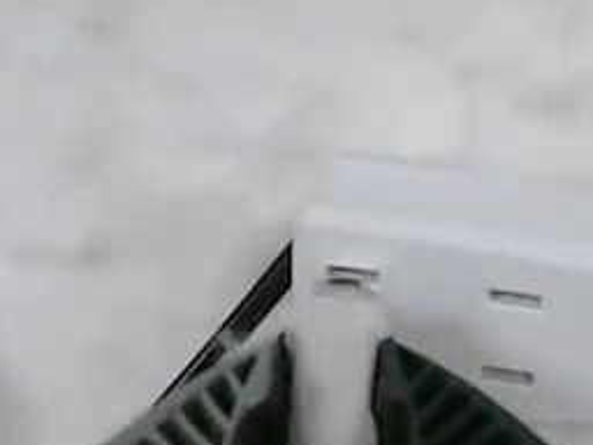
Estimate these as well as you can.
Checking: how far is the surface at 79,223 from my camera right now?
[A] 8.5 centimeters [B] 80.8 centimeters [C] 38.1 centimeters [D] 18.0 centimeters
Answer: [D]
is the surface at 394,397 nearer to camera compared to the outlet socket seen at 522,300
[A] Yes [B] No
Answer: [A]
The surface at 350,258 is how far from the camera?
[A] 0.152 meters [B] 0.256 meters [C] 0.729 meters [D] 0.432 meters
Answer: [A]
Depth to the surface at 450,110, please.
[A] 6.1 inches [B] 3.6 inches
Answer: [A]
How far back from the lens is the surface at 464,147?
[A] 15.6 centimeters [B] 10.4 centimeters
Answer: [A]
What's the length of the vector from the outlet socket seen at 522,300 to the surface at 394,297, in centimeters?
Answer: 1.8 centimeters
